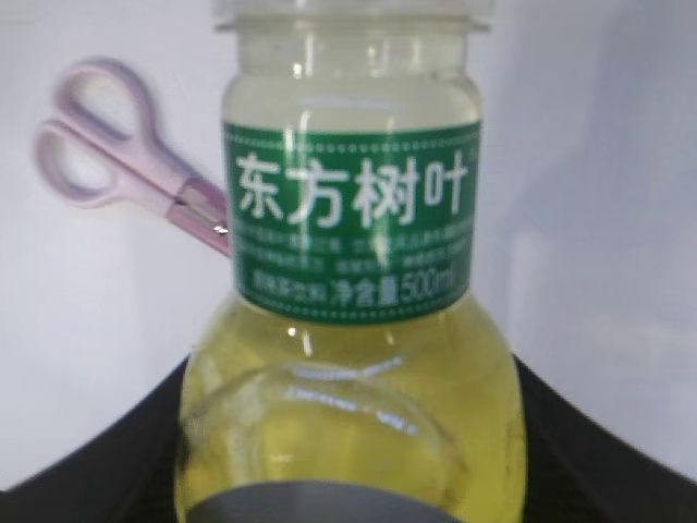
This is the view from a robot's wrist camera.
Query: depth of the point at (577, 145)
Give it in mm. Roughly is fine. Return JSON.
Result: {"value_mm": 169}
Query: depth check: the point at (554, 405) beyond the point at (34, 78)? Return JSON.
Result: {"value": false}
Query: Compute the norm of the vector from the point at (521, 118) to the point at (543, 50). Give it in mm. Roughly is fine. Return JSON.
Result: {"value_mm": 20}
